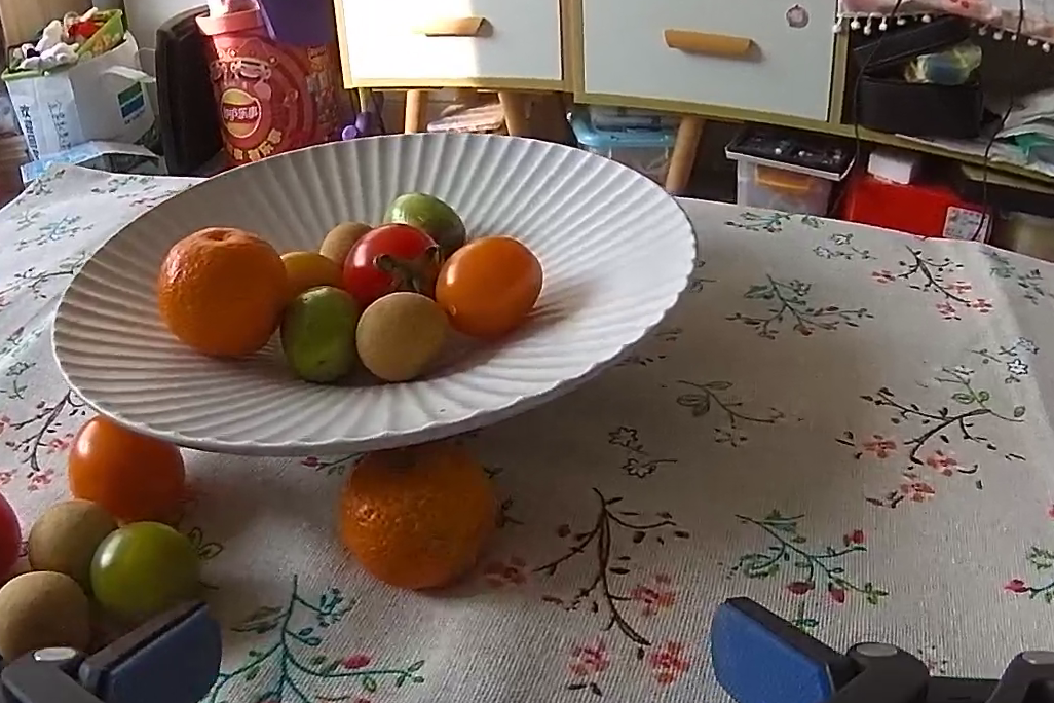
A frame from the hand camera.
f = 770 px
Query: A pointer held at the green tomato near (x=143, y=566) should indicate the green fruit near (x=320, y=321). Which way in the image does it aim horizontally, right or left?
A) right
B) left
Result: A
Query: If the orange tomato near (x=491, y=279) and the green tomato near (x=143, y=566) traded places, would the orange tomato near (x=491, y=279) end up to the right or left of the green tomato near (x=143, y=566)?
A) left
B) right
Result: A
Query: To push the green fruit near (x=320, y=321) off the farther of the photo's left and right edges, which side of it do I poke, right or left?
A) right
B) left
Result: B
